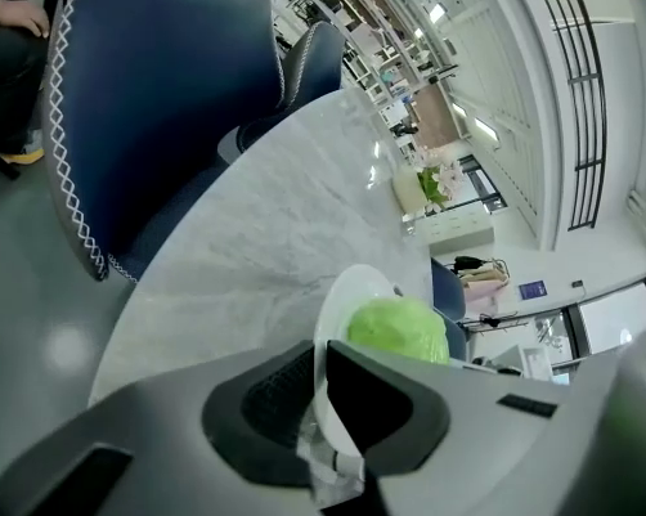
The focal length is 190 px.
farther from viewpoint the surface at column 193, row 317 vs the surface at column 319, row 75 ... surface at column 319, row 75
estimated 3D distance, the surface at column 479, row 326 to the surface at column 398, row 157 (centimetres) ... 336.9
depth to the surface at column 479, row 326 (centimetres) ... 266.7
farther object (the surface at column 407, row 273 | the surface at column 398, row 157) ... surface at column 398, row 157
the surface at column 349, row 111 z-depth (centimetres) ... 42.9
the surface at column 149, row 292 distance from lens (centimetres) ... 8.8
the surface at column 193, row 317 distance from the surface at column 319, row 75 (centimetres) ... 67.2
